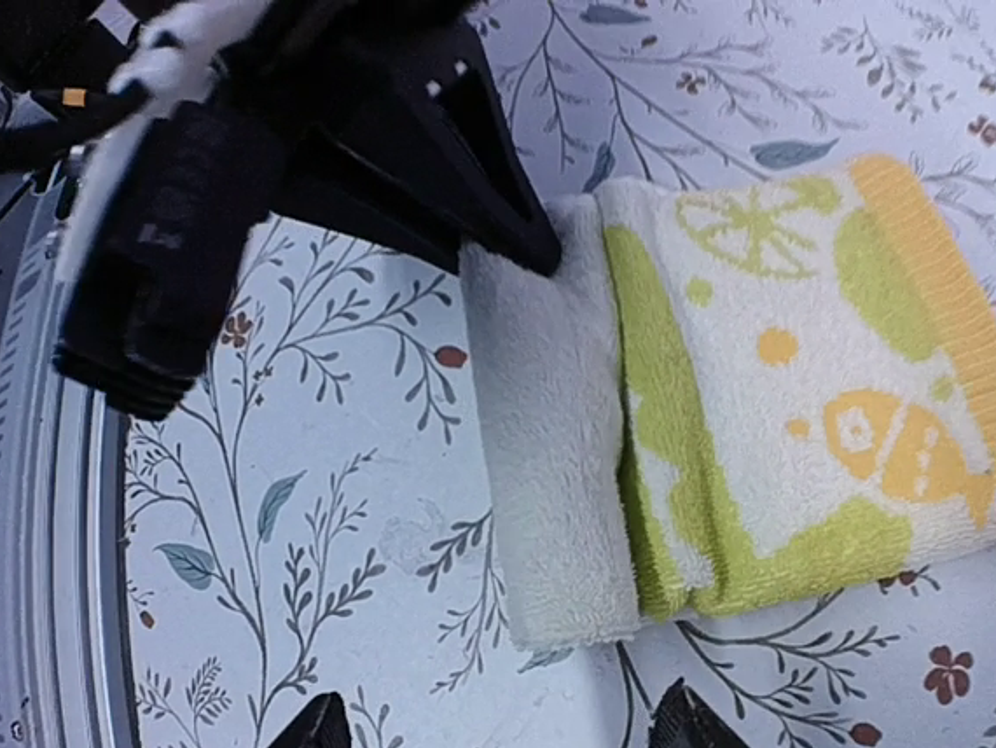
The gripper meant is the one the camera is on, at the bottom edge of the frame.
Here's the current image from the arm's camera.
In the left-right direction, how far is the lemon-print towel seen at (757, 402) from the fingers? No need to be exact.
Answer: It's 0.07m to the right.
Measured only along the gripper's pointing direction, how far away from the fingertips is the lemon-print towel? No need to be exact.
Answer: About 0.07m along the axis.
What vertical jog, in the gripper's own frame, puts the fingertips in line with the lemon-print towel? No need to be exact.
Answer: 0.03m up relative to the gripper axis.
